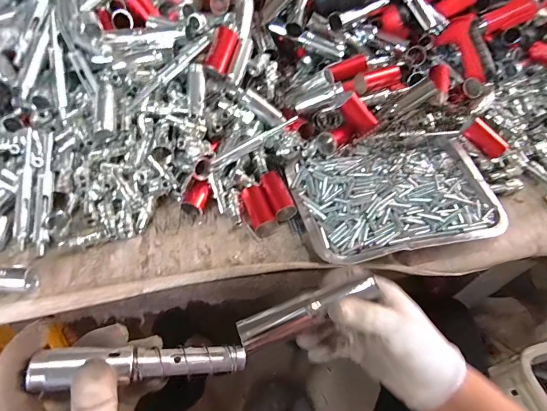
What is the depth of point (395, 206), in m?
0.444
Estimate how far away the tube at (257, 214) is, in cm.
45.6
